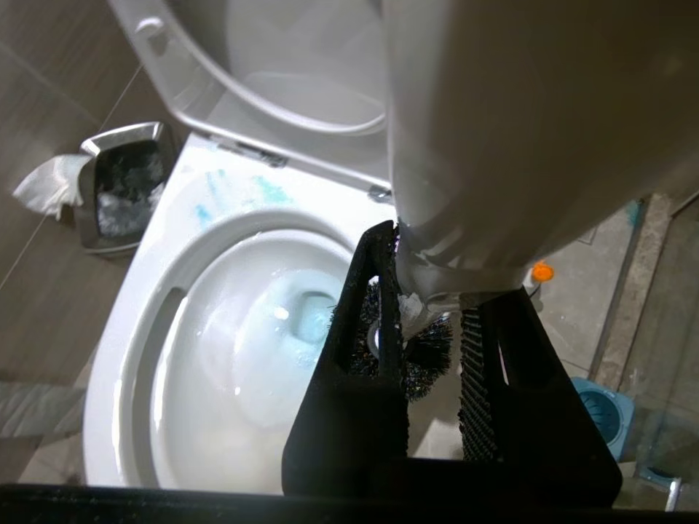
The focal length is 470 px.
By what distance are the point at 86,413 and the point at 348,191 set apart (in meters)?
0.398

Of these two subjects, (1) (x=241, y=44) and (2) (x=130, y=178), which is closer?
(1) (x=241, y=44)

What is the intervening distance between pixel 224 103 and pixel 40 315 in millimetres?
644

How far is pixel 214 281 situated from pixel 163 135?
0.306m

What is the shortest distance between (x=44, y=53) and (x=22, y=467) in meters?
0.796

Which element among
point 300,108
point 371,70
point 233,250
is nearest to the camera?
point 371,70

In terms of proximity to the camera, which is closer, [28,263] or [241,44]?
[241,44]

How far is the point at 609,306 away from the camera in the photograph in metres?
0.863

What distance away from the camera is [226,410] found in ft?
2.176

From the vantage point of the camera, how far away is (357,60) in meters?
0.401

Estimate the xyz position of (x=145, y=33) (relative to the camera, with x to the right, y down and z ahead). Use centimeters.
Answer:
(-19.7, -22.2, 46.8)

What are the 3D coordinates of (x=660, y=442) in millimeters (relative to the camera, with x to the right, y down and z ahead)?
(417, 242, 599)

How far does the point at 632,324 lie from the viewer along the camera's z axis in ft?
2.643

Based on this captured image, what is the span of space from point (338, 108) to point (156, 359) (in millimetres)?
394

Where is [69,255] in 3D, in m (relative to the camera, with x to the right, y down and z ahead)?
(-0.524, -0.012, 0.916)

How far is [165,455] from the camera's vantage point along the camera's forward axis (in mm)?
592

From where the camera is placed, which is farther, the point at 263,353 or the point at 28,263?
the point at 28,263

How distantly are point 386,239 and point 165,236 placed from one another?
0.545 meters

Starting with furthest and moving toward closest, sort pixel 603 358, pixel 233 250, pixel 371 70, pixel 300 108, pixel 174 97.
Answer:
1. pixel 603 358
2. pixel 233 250
3. pixel 174 97
4. pixel 300 108
5. pixel 371 70

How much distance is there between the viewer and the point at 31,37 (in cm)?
71.1

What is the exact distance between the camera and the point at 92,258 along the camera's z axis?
3.157 feet

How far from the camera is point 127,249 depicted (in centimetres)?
76.1

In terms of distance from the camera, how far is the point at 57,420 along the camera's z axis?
889mm
